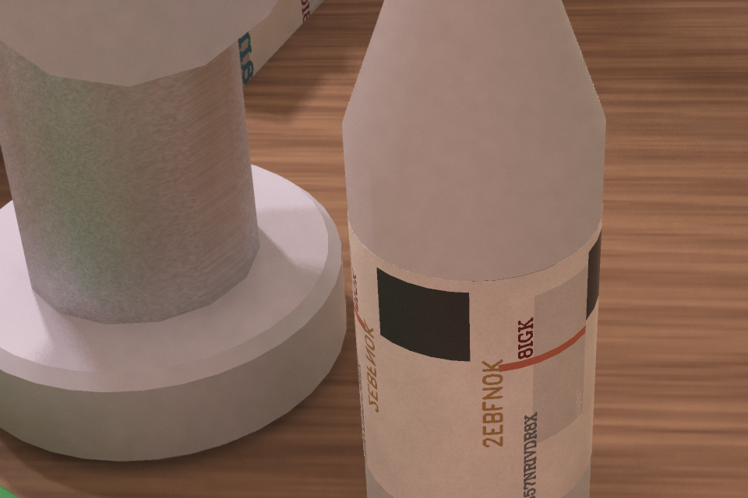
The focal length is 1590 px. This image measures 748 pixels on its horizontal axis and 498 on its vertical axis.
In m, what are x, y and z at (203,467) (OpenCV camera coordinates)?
(-0.051, 0.065, 0.473)

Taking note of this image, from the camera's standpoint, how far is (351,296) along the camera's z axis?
1.765 ft

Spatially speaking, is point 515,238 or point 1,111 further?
point 1,111

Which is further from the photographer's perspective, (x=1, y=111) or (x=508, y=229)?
(x=1, y=111)

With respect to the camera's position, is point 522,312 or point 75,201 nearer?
point 522,312

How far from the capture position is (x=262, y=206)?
52.2 centimetres

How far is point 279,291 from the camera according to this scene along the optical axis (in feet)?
1.59

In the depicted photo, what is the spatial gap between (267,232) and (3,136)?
3.71 inches

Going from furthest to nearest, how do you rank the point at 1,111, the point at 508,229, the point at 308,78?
the point at 308,78, the point at 1,111, the point at 508,229

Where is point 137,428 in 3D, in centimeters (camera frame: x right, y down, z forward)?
(-6.9, 5.2, 46.4)

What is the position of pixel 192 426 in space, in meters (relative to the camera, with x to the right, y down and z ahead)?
(-0.053, 0.052, 0.467)

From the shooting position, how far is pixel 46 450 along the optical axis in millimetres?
482

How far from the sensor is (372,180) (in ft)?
1.14

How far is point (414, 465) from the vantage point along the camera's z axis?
0.39 meters

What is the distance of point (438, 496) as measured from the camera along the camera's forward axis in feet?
1.28

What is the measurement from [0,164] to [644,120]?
0.826 ft

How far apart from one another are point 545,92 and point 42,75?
156mm

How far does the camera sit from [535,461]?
1.267 feet

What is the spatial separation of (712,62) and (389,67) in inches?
13.66

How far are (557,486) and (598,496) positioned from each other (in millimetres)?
63

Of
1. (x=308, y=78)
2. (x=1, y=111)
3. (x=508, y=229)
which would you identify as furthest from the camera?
(x=308, y=78)

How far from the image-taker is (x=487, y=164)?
335mm

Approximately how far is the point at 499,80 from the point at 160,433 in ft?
0.61
